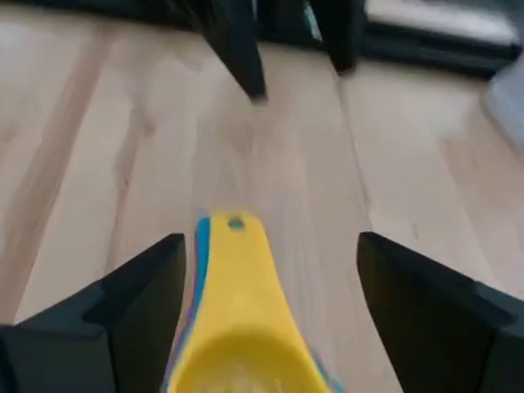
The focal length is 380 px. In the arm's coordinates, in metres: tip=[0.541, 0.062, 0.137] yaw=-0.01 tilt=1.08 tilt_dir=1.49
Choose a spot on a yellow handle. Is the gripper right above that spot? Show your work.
Yellow handle: pixel (231, 276)
Spot straight below the gripper: (235, 334)
Offset right in the image ≈ -0.002 m
Offset up in the image ≈ 0.027 m
Image right, in the arm's axes = (cos(yaw), sin(yaw)) = (cos(-0.01), sin(-0.01)) = (1.000, -0.010)
Image up, in the arm's axes = (-sin(yaw), cos(yaw)) = (0.010, 1.000)
Move = offset right × image right + offset up × image up = -0.002 × (1.000, -0.010) + 0.027 × (0.010, 1.000) = (-0.002, 0.027) m
Goal = tip + move = (0.541, 0.062) + (-0.002, 0.027) = (0.539, 0.089) m
Distance to move = √((-0.002)² + 0.027²) = 0.027 m
Lined up (within 0.02 m)? 0.027 ≥ 0.02, so no
